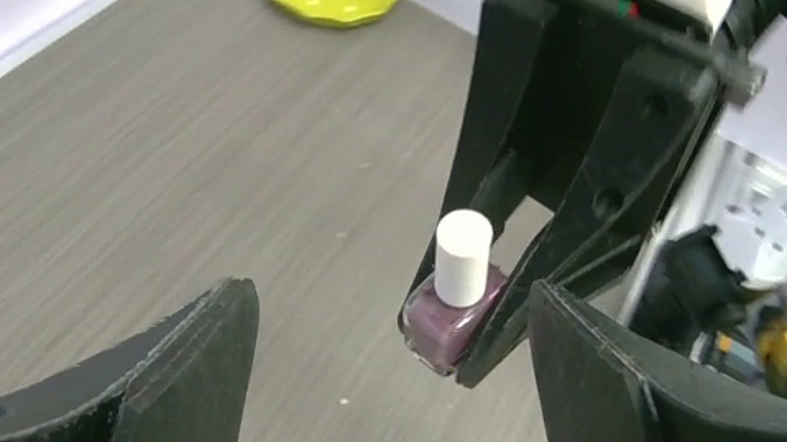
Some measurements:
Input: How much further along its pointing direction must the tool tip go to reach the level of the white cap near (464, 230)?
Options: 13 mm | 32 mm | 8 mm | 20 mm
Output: 32 mm
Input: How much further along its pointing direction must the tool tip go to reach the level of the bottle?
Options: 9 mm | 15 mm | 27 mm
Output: 27 mm
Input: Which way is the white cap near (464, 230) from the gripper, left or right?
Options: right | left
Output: right
